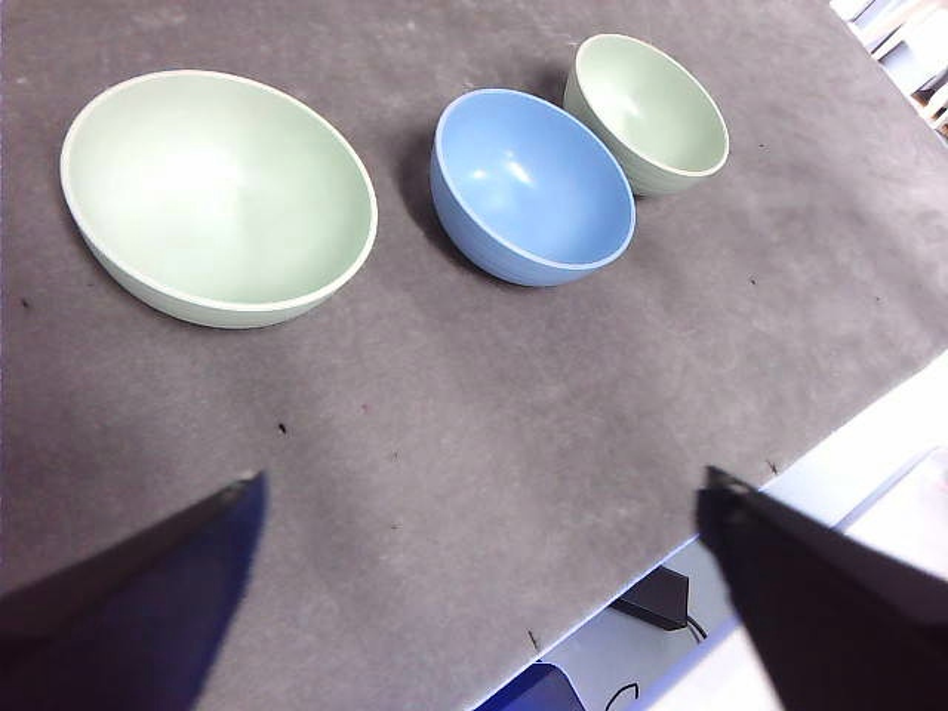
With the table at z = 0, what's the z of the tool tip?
197 millimetres.
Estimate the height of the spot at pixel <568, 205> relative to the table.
23 millimetres.
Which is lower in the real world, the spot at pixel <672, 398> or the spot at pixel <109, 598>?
The spot at pixel <672, 398>.
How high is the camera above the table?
314 millimetres.
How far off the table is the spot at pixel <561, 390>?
0 millimetres.
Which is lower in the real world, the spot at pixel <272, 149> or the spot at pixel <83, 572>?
The spot at pixel <272, 149>.
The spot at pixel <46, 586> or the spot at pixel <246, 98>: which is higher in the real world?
The spot at pixel <46, 586>.
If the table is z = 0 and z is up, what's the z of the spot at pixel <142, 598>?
221 millimetres.
